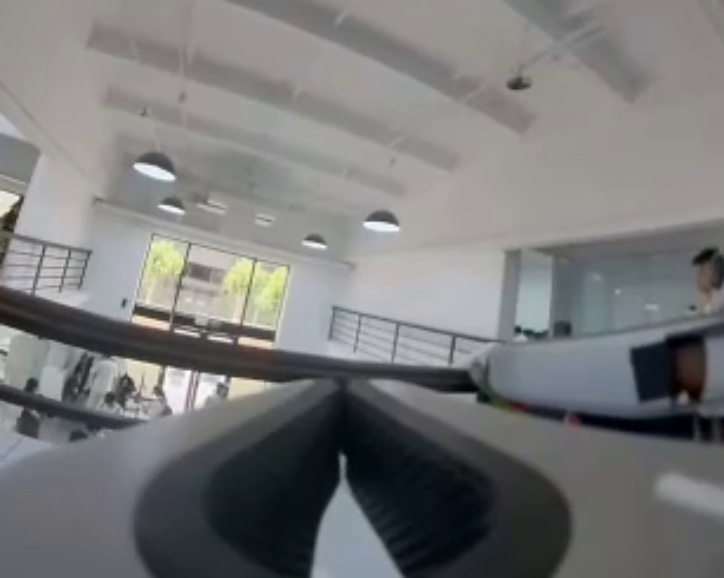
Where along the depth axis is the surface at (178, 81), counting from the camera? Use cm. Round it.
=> 383cm
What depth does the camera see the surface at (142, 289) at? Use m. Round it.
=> 6.25m
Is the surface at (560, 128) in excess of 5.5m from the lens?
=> nope
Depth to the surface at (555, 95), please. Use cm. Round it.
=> 343cm
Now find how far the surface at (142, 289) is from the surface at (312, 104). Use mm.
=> 4849mm
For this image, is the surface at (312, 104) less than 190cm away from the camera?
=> nope
